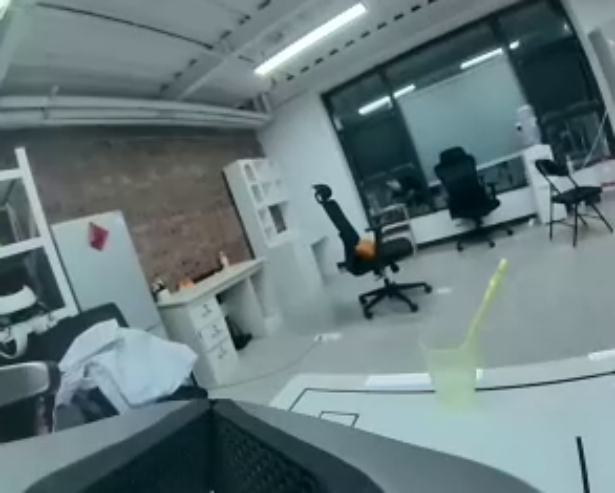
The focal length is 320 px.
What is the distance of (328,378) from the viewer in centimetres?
64.5

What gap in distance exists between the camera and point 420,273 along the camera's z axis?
140.28 inches

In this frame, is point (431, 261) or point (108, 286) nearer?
point (108, 286)

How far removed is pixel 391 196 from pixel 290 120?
6.313 ft

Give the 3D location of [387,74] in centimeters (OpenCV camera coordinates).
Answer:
(124.7, -246.6, 441.2)

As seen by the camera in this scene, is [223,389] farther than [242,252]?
No

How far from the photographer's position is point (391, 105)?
4.502 meters

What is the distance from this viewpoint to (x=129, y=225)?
262.4 cm

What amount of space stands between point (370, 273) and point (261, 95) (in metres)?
3.144

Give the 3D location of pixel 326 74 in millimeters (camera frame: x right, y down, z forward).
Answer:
(369, -2541, 4484)

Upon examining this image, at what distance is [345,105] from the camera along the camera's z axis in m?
4.730

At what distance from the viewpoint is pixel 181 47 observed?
2.568 m

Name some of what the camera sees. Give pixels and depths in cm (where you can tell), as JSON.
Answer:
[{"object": "stick", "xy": [490, 290]}, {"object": "cup", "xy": [452, 376], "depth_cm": 43.9}]

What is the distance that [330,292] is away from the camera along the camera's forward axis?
3.951 m

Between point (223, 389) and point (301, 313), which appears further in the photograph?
point (301, 313)

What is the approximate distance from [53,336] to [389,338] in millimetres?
2262

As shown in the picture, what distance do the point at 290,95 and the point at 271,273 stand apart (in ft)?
9.161

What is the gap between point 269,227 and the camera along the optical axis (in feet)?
13.798
